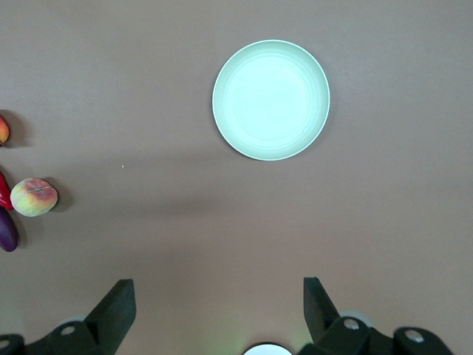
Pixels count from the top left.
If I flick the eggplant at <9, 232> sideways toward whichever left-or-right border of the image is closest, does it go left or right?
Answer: Left
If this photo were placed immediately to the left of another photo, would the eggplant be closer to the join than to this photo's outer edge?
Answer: No
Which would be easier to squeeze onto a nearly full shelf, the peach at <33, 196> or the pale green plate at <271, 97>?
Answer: The peach
